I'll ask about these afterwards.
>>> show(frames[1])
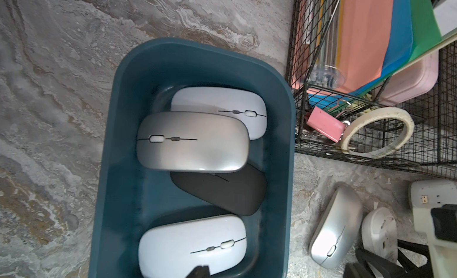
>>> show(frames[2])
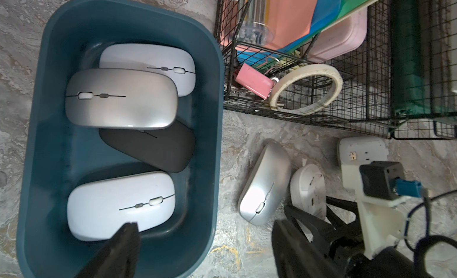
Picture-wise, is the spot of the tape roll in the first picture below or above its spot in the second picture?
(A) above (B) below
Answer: B
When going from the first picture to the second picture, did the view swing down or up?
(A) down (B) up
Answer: A
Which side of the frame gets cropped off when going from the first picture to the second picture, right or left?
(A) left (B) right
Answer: A
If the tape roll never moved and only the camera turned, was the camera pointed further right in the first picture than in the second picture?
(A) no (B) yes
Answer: A
